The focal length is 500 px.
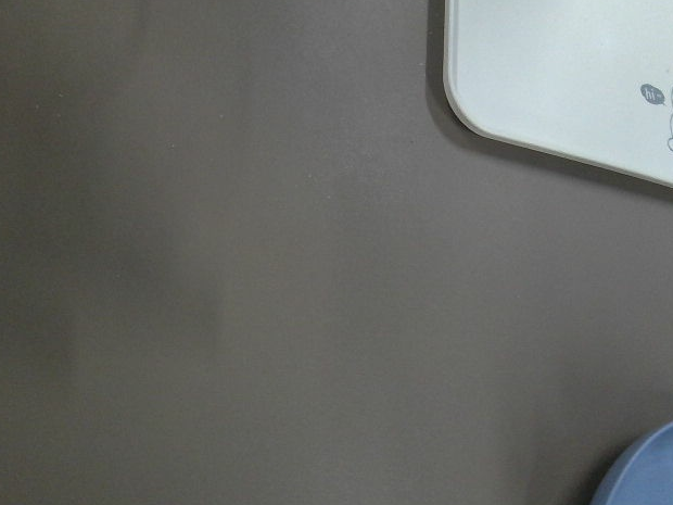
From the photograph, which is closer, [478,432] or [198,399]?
[198,399]

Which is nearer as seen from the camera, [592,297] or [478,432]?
[478,432]

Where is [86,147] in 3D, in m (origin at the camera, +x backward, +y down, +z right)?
(-0.236, -0.049, -0.117)

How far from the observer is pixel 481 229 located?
31.6cm

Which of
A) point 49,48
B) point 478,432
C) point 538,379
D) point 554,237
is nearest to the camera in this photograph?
point 49,48

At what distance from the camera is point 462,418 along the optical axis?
0.29 m

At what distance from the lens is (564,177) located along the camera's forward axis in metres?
0.35

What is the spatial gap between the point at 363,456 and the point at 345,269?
0.10 m

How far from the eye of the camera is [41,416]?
0.697 feet

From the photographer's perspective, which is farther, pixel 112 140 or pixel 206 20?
pixel 206 20

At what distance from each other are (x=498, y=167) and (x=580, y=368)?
14.2 centimetres

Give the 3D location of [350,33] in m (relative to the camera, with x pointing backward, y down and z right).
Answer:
(-0.302, -0.131, 0.008)

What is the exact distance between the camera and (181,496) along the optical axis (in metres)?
0.23

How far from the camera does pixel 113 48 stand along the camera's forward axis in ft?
0.81

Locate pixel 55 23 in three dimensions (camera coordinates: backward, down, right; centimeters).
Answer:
(-24.0, -10.9, -13.3)

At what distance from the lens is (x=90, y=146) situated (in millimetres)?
237

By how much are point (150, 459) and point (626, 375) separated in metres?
0.31

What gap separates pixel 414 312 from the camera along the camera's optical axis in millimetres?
288

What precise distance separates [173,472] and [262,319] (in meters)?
0.08

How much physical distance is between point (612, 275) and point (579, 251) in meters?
0.03

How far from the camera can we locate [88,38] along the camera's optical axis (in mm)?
244

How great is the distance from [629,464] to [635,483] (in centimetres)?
5.3

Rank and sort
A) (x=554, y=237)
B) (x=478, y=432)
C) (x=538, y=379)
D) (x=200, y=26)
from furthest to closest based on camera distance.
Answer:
1. (x=554, y=237)
2. (x=538, y=379)
3. (x=478, y=432)
4. (x=200, y=26)
